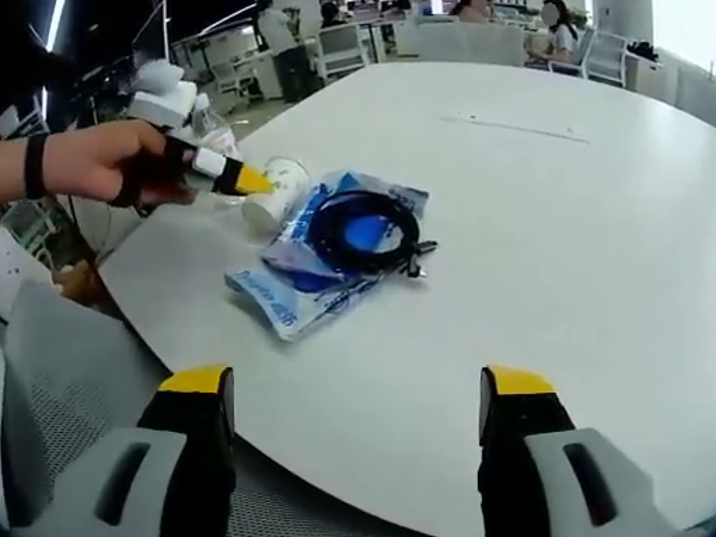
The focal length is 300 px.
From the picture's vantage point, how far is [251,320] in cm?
27.3

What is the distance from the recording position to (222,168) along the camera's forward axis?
0.259 metres

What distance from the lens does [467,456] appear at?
0.161m

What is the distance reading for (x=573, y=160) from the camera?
0.346 meters

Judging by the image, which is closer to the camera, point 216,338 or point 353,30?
point 216,338

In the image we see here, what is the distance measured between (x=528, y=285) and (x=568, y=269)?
5.0 centimetres

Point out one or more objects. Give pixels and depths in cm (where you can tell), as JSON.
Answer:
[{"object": "crinkled blue plastic packet", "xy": [321, 254], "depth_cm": 27.7}, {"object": "coiled black cable", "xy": [356, 230]}]

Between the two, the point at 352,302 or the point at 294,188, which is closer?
the point at 352,302

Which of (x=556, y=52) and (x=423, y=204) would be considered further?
(x=556, y=52)

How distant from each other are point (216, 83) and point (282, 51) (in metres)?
1.466

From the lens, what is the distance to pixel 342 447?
183 millimetres

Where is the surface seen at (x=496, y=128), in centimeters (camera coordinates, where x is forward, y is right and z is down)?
(44.5, 25.2, -24.4)

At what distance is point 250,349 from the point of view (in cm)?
25.1

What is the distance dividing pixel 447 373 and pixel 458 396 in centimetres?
2.0

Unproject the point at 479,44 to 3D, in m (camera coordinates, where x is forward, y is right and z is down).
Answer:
(0.835, 0.491, -0.854)

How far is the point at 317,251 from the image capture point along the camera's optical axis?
0.279 m

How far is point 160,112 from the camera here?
210 mm

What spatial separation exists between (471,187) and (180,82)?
36.3 centimetres
